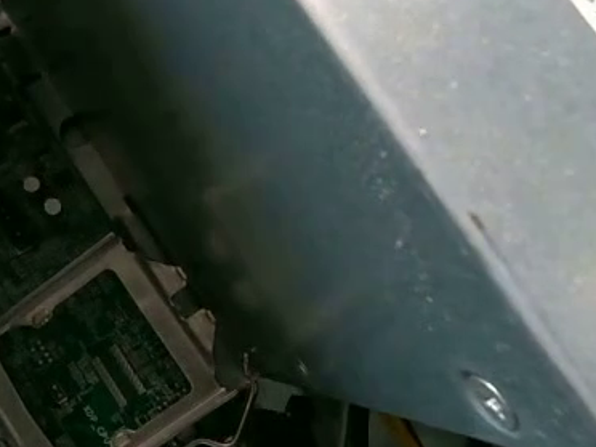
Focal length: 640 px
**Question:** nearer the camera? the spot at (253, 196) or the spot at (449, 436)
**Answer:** the spot at (253, 196)

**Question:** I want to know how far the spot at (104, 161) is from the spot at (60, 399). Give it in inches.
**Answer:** about 2.6 in

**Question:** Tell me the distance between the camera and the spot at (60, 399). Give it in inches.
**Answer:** about 6.5 in

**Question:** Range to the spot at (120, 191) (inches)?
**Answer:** about 7.1 in

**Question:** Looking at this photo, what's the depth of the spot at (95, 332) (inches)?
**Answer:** about 6.7 in

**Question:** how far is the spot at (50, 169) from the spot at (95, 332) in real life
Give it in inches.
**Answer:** about 1.9 in

